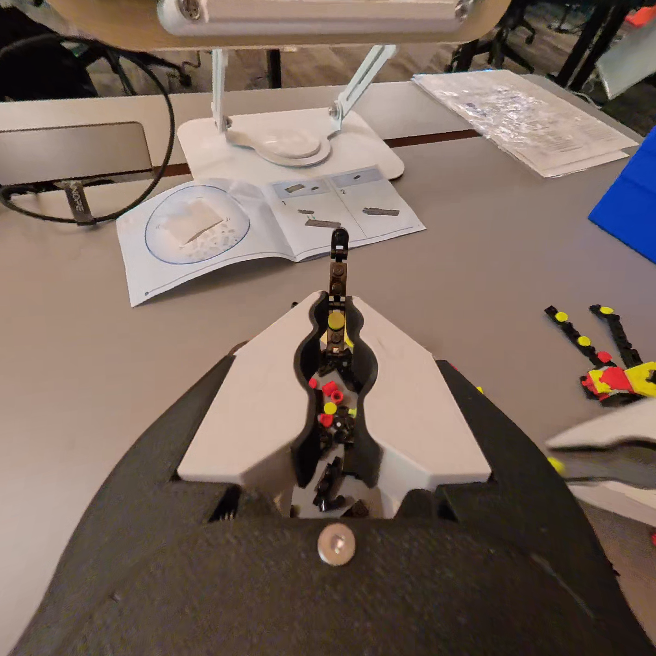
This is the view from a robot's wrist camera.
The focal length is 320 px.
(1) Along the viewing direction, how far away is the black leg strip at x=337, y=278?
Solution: ~149mm
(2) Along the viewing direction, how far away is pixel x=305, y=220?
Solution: ~294mm
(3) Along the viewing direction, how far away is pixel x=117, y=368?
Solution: ~210mm
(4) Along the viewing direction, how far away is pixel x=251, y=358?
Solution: ~96mm
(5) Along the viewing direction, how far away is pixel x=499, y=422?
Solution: ~74mm
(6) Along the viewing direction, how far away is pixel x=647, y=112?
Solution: ~2307mm
